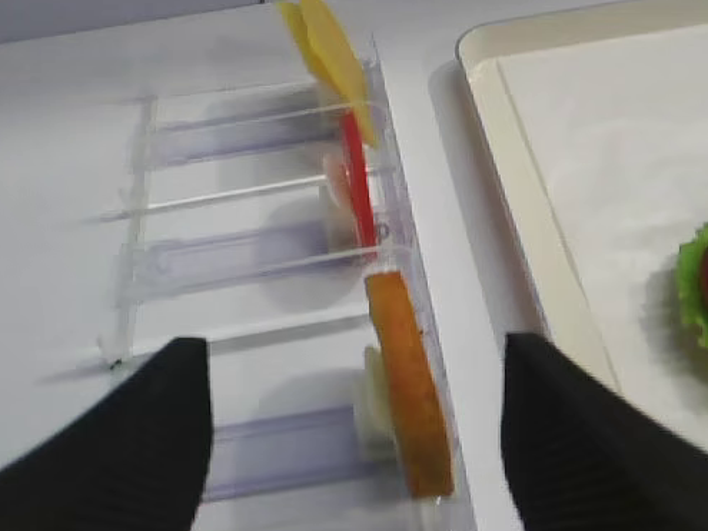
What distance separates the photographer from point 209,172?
0.480 meters

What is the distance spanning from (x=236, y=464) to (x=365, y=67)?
30.5 centimetres

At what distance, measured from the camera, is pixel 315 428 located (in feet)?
1.206

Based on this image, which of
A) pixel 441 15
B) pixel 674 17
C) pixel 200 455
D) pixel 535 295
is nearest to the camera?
pixel 200 455

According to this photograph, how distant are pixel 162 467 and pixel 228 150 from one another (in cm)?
41.5

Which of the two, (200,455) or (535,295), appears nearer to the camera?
(200,455)

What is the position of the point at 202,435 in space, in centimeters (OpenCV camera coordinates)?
(-2.4, 2.7, 11.5)

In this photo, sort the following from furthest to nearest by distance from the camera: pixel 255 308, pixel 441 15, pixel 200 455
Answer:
pixel 441 15 > pixel 255 308 > pixel 200 455

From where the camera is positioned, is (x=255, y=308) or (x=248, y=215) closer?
(x=255, y=308)

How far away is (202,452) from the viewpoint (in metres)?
0.115

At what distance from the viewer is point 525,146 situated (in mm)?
460

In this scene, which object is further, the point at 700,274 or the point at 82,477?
the point at 700,274

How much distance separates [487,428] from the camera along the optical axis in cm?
35.9

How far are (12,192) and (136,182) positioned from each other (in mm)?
89

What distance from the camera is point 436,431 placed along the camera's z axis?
27.1 centimetres

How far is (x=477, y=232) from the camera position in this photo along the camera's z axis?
1.404 ft

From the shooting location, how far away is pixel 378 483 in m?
0.348

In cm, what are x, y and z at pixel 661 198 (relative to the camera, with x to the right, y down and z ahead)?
(18.5, -4.1, 42.3)

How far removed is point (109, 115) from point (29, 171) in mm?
70

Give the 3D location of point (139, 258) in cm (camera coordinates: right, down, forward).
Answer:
(-13.5, -0.5, 44.3)

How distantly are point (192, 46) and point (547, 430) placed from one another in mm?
531

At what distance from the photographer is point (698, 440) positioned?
34.2cm

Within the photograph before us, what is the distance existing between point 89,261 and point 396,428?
10.22 inches
